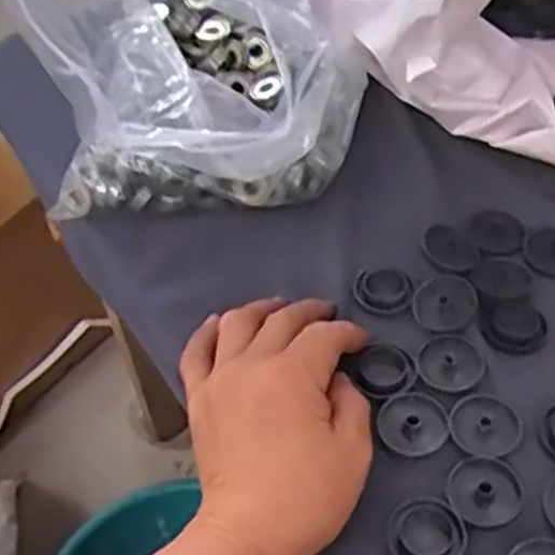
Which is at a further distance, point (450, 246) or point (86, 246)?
point (86, 246)

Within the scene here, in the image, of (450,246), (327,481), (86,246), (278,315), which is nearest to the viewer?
(327,481)

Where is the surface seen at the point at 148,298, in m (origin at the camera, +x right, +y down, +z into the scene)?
(-0.073, 0.012, 0.493)

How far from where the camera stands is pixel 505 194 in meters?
0.50

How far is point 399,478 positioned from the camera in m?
0.39

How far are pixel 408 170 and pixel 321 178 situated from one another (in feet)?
0.17

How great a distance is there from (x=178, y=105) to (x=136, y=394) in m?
0.56

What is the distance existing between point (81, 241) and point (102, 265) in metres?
0.03

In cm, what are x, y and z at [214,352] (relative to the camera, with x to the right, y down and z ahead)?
(-3.1, 3.7, 41.9)

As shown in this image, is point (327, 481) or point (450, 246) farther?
point (450, 246)

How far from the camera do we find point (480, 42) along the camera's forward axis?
49.8 centimetres

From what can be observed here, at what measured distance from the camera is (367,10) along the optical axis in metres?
0.44

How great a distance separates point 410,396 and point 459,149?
0.16 metres

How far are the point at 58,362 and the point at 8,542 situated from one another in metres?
0.29

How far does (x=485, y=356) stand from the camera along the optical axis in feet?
1.40

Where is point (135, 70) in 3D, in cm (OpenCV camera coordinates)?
(-8.3, -12.2, 51.0)

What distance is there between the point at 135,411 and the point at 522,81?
627 mm

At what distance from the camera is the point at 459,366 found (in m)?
0.42

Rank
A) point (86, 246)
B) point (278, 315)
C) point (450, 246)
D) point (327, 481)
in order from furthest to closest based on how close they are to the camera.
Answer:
1. point (86, 246)
2. point (450, 246)
3. point (278, 315)
4. point (327, 481)

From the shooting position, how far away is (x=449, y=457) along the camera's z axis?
1.289 feet

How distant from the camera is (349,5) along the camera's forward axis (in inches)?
17.73

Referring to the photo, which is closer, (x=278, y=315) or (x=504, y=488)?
(x=504, y=488)

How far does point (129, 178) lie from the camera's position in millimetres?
510
